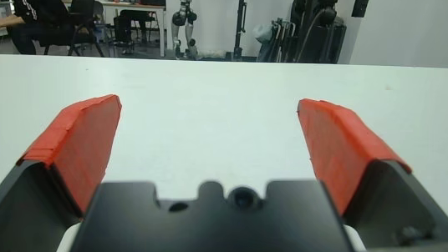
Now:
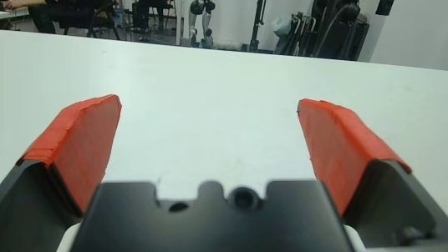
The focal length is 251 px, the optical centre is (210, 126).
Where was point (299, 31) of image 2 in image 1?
[280, 36]
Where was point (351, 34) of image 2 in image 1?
[330, 37]
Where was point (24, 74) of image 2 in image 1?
[6, 97]
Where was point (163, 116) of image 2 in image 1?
[153, 131]
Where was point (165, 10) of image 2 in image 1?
[147, 23]
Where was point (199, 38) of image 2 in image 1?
[183, 49]
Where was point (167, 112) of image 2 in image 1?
[157, 126]
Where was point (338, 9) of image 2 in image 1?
[315, 14]
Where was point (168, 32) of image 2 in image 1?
[151, 44]
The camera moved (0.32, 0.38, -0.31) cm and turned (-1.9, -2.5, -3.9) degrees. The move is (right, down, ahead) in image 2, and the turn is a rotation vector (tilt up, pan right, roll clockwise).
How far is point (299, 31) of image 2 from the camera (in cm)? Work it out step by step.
Same point in image 1: (280, 36)
Lens distortion: small
Without the rotation = (280, 36) rotated by (1.9, 2.5, 3.9) degrees = (299, 31)
Disparity in x = 299 - 299 = 0 px, too small to triangulate
Depth by eye ≈ 227.5 cm
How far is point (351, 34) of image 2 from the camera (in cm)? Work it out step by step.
Same point in image 1: (330, 37)
Lens distortion: small
Without the rotation = (330, 37) rotated by (1.9, 2.5, 3.9) degrees = (352, 34)
Disparity in x = 352 - 351 = 1 px, too small to triangulate
Depth by eye ≈ 205.3 cm
